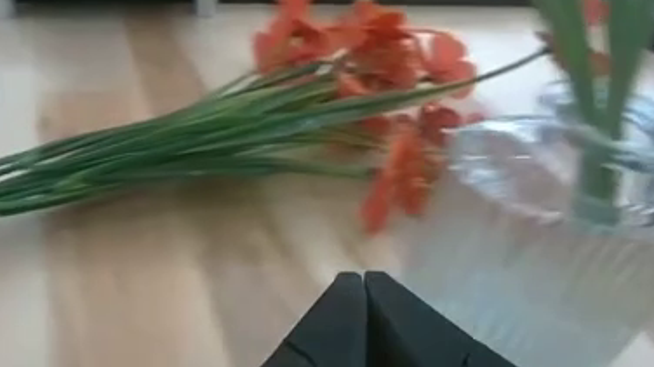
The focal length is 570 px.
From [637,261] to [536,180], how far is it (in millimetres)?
28

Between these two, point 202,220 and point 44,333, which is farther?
point 202,220

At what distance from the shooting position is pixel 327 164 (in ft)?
0.678

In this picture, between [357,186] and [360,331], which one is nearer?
[360,331]

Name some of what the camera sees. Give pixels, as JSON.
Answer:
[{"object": "clear ribbed glass vase", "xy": [567, 256]}]

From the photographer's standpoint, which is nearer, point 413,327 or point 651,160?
point 413,327

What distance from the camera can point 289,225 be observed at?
0.642 feet

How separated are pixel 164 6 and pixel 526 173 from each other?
0.867 feet

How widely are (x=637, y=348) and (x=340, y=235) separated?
0.101 meters

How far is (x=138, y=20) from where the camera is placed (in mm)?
304

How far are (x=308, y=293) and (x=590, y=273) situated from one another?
8.1 cm

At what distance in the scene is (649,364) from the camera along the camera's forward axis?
175 millimetres

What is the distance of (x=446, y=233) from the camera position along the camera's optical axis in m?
0.131

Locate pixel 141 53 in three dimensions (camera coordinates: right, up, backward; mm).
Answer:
(-91, 64, -276)

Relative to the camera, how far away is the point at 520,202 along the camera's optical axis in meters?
0.118

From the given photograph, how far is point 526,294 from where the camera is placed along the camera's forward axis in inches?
5.04

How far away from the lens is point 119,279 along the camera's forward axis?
0.163 m

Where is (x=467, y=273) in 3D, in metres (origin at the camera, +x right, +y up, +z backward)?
(0.032, -0.021, -0.131)
